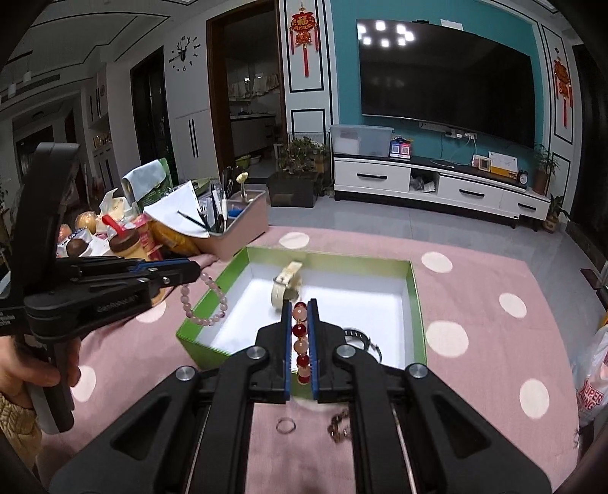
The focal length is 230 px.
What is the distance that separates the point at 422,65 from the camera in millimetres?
1256

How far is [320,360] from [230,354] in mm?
170

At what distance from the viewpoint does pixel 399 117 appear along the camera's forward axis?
5.188 feet

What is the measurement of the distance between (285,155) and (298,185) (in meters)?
0.368

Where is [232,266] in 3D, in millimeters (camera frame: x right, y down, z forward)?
(-107, 32, 357)

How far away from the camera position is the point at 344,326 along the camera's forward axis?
324 mm

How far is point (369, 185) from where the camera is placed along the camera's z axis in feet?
5.691

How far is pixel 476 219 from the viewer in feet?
5.069

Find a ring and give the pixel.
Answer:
[285, 424]

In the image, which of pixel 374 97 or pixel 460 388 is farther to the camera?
pixel 374 97

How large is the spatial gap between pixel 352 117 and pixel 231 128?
5.521ft

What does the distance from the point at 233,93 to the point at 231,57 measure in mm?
744

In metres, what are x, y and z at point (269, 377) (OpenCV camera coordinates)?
(-0.011, 0.045, 0.071)

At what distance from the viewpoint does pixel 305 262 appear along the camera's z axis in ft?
1.243

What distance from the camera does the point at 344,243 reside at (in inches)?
20.46

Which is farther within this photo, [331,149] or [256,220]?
[331,149]

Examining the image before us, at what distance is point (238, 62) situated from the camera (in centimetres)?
312.7

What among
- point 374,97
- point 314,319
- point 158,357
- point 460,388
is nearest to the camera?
point 314,319
